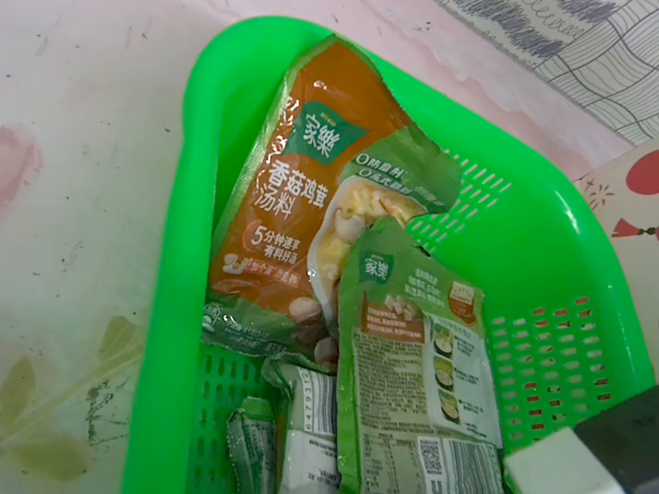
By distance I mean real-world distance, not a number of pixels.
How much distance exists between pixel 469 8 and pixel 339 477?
1.622ft

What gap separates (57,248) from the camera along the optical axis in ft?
0.72

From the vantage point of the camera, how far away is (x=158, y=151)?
269 millimetres

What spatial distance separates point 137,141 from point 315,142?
0.317 ft

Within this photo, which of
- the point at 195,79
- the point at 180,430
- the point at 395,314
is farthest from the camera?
the point at 395,314

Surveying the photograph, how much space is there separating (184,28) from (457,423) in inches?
10.51

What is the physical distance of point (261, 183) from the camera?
9.06 inches

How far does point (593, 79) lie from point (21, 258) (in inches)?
25.80

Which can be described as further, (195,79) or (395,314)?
(395,314)

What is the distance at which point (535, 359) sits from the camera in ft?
1.04

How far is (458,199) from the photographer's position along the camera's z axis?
0.31m

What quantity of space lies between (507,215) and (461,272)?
0.05 meters

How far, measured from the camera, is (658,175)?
14.67 inches

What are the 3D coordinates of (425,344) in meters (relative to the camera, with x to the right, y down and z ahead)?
(0.050, 0.050, 0.290)

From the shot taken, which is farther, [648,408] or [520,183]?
[520,183]

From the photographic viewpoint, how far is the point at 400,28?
46.3 cm

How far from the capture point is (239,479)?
22.0 centimetres

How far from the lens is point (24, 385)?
19.2cm

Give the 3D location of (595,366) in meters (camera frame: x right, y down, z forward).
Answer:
(0.140, 0.060, 0.295)

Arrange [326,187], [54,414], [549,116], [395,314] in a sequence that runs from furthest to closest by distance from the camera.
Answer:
[549,116] → [395,314] → [326,187] → [54,414]

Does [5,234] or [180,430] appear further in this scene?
[5,234]

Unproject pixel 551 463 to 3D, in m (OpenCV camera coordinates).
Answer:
(0.053, 0.050, 0.133)

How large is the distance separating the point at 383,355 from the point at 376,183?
0.282 feet
